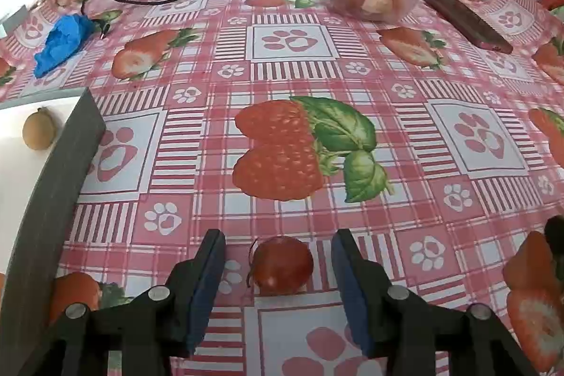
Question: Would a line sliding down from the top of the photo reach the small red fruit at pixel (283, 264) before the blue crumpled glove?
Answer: no

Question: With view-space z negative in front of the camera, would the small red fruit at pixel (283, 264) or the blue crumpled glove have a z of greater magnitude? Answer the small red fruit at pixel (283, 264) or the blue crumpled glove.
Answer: the blue crumpled glove

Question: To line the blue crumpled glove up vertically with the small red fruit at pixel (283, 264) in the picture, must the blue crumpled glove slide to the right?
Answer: yes

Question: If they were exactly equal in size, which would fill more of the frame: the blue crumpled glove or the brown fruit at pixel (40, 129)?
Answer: the brown fruit

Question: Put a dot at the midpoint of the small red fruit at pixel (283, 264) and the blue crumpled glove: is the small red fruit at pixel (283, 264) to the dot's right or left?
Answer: right

